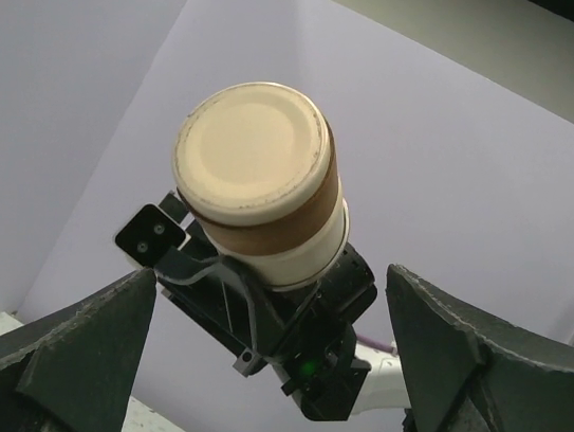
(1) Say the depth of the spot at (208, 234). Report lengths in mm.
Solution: Roughly 183 mm
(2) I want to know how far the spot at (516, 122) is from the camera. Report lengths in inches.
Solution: Roughly 30.8 in
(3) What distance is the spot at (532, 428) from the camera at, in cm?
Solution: Roughly 6.1 cm
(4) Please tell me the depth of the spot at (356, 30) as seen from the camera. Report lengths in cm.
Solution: Roughly 82.2 cm
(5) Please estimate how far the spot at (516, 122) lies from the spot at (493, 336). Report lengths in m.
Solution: Roughly 0.833 m
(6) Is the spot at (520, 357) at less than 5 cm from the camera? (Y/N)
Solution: N
